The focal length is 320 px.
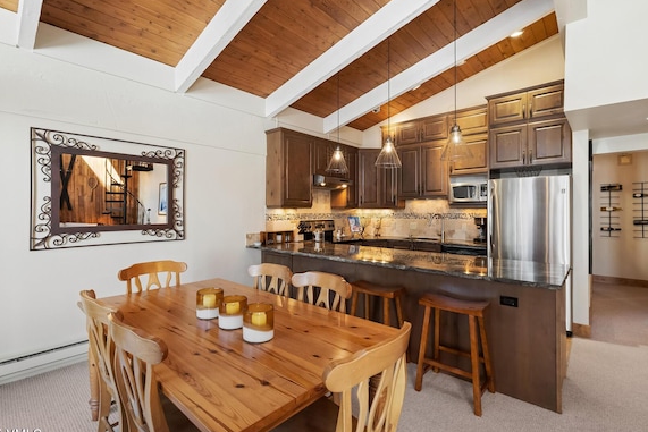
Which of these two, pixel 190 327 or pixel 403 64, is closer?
pixel 190 327

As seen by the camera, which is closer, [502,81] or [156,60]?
[156,60]

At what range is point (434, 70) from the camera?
4044 mm

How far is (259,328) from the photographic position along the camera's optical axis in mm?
1428

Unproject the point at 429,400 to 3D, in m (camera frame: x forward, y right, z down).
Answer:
(2.34, 0.76, 1.32)

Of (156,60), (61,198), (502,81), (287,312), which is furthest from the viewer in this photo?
(502,81)

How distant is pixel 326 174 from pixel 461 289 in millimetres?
2836

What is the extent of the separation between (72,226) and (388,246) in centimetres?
395

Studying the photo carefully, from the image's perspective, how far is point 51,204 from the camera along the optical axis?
2690 millimetres

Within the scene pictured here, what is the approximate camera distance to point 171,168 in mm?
3402

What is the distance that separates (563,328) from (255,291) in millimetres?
2329

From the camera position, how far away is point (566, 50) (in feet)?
9.56

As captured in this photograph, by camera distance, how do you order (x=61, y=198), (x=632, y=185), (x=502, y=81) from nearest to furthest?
(x=61, y=198), (x=502, y=81), (x=632, y=185)

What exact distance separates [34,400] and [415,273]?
3002 millimetres

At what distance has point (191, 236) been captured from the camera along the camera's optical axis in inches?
142

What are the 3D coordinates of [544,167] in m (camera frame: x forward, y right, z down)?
(3.94, 2.67, -0.59)

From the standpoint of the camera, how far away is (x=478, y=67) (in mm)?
4665

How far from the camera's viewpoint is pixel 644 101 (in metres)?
2.68

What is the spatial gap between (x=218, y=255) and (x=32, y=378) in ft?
6.10

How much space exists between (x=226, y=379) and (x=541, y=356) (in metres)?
2.17

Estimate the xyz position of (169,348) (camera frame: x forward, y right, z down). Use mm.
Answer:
(1389, -659, 566)

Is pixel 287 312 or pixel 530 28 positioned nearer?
pixel 287 312

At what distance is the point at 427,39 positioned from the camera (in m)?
3.75
